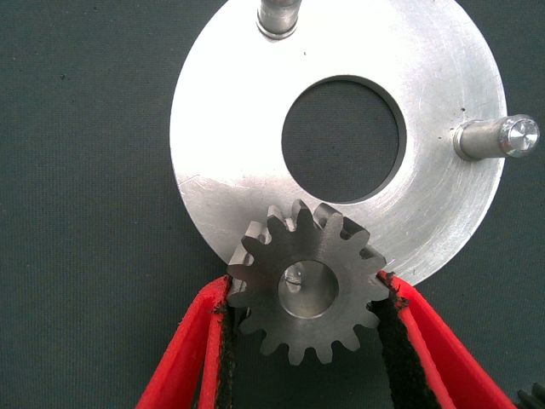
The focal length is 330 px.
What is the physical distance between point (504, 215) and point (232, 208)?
0.399ft

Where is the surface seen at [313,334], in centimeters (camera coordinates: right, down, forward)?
(1.0, 3.2, 8.4)

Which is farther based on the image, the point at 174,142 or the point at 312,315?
the point at 174,142

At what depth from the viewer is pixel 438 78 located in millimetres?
130

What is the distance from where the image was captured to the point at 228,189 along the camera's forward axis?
0.130 metres

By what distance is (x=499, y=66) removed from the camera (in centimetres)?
13.9

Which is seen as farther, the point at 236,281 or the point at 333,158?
the point at 333,158

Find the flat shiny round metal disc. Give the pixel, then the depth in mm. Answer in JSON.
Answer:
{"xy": [217, 128], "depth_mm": 127}

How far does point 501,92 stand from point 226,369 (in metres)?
0.145

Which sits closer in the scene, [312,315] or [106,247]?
[312,315]

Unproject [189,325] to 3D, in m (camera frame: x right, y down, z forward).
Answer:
(-0.019, 0.026, 0.074)

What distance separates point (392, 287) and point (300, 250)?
0.027m

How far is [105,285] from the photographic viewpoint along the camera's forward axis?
0.453ft

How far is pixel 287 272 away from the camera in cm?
8.9

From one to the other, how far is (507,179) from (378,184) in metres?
0.060

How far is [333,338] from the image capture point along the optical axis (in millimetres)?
84

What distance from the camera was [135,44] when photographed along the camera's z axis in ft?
0.416

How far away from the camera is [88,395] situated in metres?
0.143
